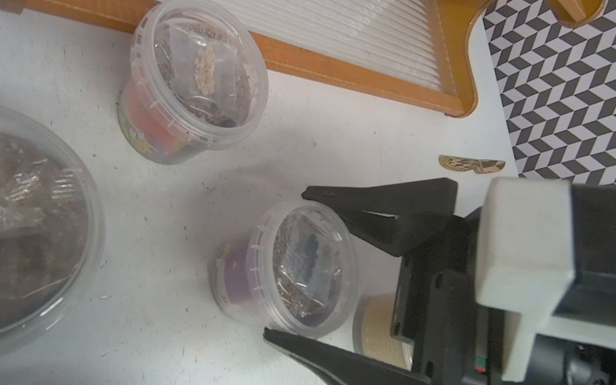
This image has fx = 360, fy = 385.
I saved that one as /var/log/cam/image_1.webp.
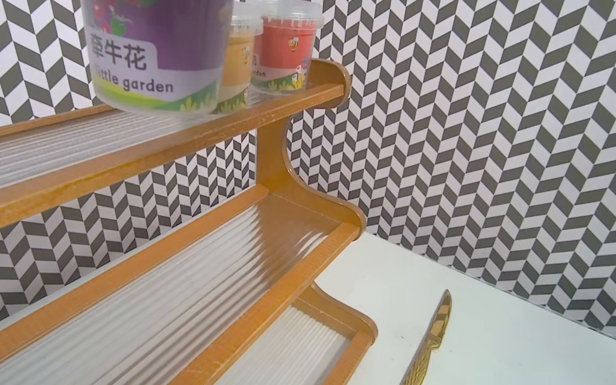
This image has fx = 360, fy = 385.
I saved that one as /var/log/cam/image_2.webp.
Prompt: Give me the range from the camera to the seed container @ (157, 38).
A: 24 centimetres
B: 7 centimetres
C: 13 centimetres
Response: C

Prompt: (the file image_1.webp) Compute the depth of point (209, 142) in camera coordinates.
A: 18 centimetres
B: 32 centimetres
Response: A

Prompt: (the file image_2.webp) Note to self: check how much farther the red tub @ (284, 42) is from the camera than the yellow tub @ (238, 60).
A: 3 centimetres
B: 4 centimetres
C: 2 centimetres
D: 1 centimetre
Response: B

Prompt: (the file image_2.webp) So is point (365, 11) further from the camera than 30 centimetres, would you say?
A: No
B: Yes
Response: B

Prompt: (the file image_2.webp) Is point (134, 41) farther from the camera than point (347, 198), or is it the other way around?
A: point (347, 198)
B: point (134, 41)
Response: A

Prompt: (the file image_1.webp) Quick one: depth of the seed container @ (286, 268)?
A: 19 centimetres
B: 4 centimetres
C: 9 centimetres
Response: A

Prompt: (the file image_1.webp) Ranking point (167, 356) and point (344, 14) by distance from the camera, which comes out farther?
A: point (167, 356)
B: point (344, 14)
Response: B

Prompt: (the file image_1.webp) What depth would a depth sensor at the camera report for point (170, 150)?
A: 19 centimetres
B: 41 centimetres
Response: A

